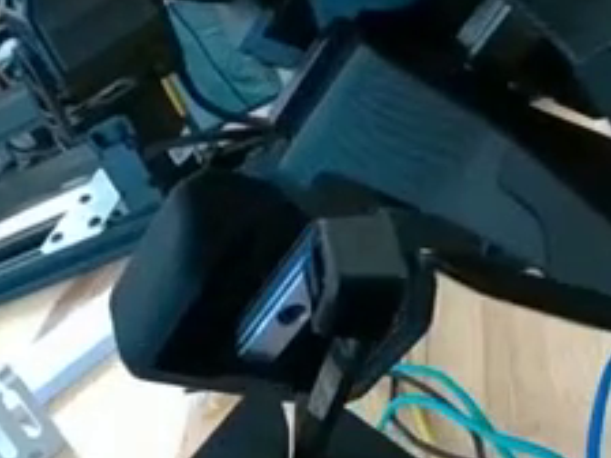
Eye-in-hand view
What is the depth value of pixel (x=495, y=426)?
Approx. 27.5 cm
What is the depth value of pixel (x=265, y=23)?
Approx. 14.9 cm
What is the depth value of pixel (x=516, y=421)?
Approx. 27.2 cm
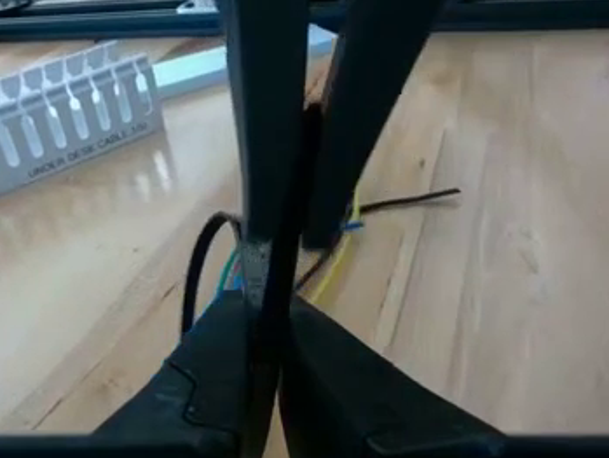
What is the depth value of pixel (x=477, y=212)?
Approx. 25.3 cm
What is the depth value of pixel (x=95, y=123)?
Approx. 31.2 cm
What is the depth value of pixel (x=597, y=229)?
Approx. 23.8 cm
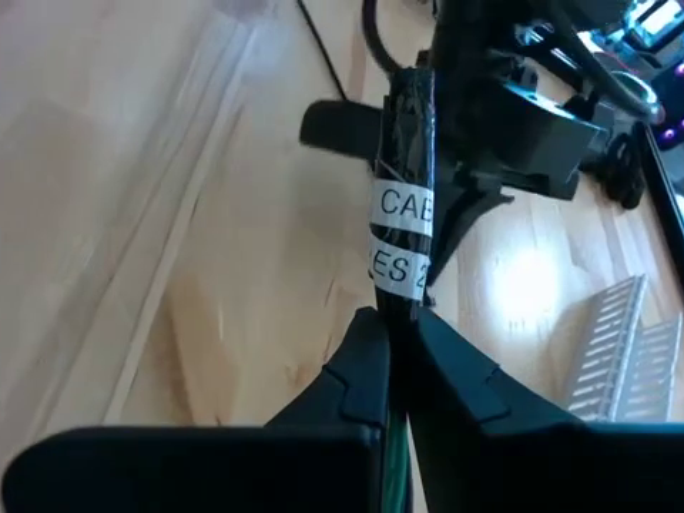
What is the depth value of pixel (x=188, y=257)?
Approx. 23.6 cm
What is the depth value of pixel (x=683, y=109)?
Approx. 261.8 cm
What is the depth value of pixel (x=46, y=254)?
Approx. 20.7 cm
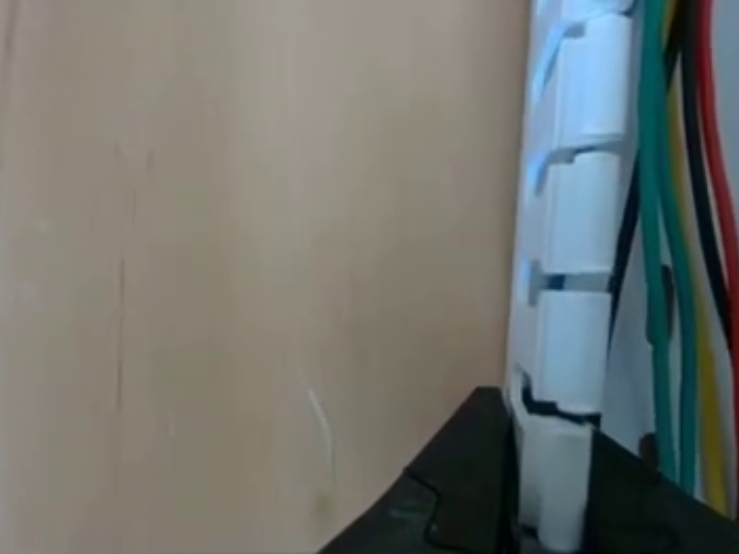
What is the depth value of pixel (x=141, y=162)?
Approx. 12.1 cm
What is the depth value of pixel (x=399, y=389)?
Approx. 12.2 cm
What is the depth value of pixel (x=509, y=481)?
Approx. 7.4 cm
